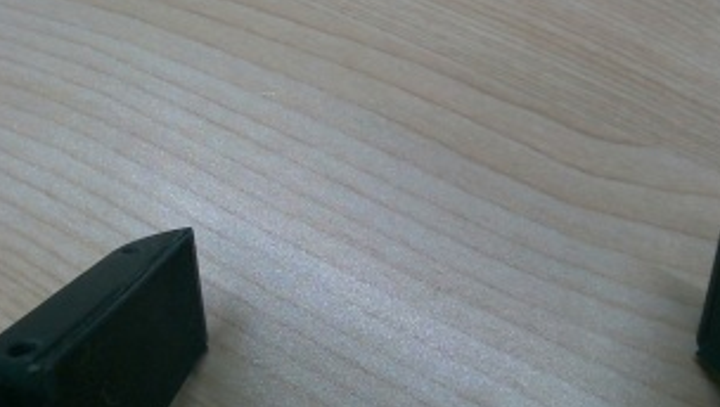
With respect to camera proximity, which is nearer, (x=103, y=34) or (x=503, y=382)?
(x=503, y=382)

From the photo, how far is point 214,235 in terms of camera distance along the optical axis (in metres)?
0.08

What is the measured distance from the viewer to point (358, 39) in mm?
106

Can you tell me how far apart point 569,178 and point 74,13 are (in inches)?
4.08

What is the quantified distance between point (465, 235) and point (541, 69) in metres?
0.04

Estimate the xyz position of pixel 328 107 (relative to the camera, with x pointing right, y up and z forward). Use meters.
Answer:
(-0.006, 0.018, 0.097)

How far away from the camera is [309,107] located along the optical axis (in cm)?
9.7

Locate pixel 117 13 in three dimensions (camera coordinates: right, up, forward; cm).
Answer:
(-5.0, 3.9, 11.1)

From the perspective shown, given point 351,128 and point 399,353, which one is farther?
point 351,128

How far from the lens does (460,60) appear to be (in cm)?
10.3

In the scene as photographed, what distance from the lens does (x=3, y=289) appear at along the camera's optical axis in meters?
0.08

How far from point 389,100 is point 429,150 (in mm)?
13

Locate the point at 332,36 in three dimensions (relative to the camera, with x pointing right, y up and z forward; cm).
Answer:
(-0.5, 3.4, 10.6)

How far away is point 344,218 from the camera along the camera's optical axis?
84 millimetres

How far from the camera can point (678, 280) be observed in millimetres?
77

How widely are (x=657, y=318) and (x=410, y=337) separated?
0.123ft

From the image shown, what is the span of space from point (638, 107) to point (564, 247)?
0.122ft

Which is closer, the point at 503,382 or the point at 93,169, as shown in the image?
the point at 503,382

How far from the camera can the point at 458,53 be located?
0.10 meters

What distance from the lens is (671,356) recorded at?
0.07 meters
